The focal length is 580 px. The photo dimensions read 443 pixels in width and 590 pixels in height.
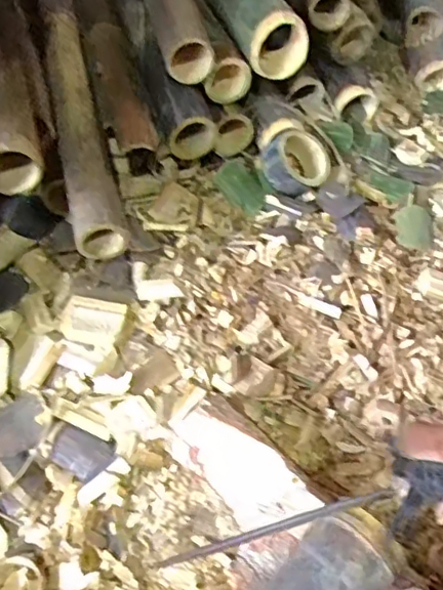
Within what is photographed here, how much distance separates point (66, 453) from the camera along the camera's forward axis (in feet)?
1.70

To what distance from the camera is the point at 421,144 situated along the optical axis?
2.512ft

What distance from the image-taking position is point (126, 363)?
1.873ft

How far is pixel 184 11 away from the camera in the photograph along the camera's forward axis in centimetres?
64.3

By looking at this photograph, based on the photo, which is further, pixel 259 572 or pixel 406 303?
pixel 406 303

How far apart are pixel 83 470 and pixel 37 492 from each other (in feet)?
0.13

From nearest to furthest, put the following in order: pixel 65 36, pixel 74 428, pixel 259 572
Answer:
pixel 259 572 < pixel 74 428 < pixel 65 36

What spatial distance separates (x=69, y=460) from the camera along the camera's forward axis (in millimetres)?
515

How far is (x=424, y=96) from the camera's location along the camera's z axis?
83.5 cm

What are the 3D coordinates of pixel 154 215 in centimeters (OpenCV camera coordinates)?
(-7.6, -9.1, 66.8)

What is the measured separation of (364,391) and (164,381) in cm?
19.4

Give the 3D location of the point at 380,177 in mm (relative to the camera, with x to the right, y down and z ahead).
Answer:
(198, -146, 715)

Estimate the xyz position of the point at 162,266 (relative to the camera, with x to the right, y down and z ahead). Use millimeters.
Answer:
(-64, -31, 636)

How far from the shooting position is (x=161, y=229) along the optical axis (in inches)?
25.80

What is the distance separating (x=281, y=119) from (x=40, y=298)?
0.35 m

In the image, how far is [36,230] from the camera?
66.1 cm

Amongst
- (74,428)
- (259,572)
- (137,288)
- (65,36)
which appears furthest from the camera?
(65,36)

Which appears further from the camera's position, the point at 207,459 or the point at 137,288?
the point at 137,288

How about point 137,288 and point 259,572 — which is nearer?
point 259,572

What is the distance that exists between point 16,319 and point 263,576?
333mm

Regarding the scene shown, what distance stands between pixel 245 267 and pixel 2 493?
320mm

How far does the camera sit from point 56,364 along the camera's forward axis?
561 mm

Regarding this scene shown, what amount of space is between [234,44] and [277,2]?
0.07m
